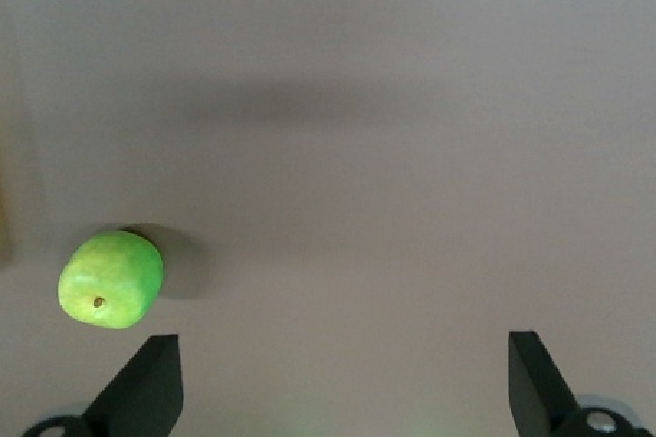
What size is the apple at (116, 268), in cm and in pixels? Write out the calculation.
Actual span ≈ 7.8 cm
Edges: (89, 323), (133, 235)
Apparent span = √((133 − 89)² + (323 − 235)²) = 98 px
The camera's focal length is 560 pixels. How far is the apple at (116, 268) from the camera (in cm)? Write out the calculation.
Distance from the camera = focal length × actual span ÷ apparent span = 560 × 7.8 ÷ 98 = 44.6 cm
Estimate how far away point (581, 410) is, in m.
0.109
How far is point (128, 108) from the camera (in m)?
0.457
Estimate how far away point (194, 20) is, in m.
0.428
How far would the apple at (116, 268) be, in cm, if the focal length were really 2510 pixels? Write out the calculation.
Distance from the camera = focal length × actual span ÷ apparent span = 2510 × 7.8 ÷ 98 = 199.8 cm
